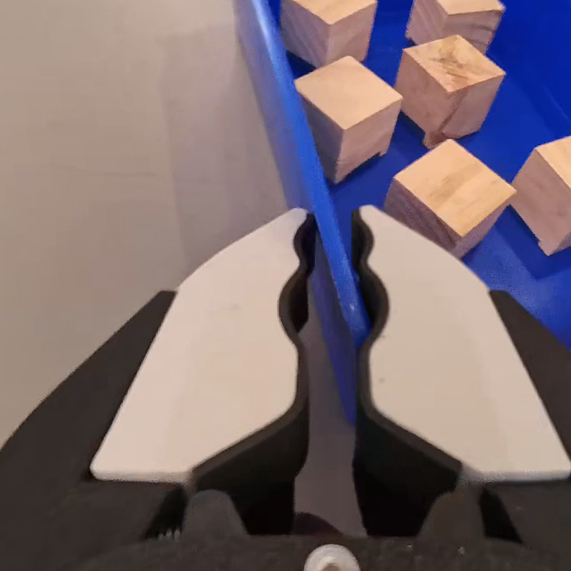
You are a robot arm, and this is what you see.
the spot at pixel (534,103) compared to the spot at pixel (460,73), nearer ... spot at pixel (460,73)
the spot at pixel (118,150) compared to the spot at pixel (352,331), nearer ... spot at pixel (352,331)
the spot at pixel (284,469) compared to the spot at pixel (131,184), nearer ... spot at pixel (284,469)
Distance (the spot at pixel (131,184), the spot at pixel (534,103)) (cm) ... 24
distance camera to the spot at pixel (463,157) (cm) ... 20
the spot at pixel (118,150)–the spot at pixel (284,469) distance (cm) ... 22
